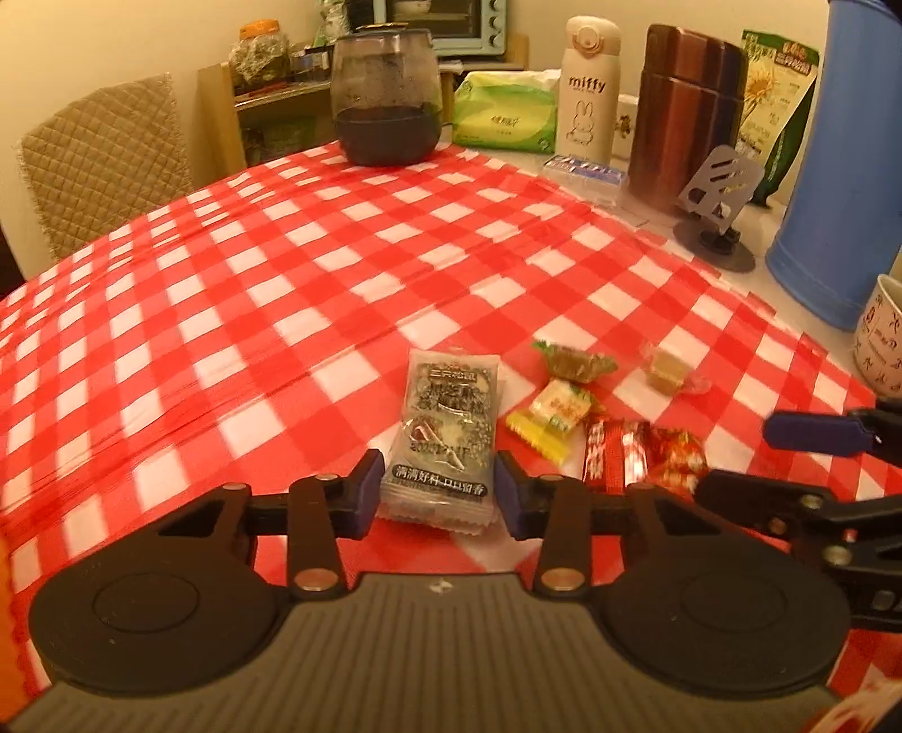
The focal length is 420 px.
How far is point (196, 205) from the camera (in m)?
0.401
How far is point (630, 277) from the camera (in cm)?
27.4
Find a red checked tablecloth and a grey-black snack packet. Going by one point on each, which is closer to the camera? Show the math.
Red checked tablecloth: at (282, 294), depth: about 26.5 cm
Grey-black snack packet: at (446, 435), depth: about 15.3 cm
Comparison: 15.3 < 26.5
Answer: grey-black snack packet
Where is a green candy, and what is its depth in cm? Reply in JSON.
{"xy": [573, 364], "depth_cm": 19.5}
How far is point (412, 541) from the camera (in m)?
0.151
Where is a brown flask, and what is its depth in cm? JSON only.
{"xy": [685, 113], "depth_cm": 30.0}
